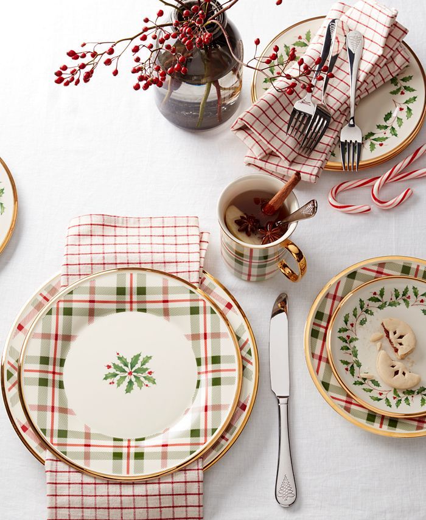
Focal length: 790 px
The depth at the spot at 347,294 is 917 mm.
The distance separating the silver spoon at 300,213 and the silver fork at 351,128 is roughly 176 mm.
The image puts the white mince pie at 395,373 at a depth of 888 mm.
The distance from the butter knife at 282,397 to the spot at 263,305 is 110 mm.
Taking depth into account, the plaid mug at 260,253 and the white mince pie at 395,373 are 204 mm apart.
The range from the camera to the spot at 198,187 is 974 mm.
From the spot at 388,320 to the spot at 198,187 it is 279 mm.
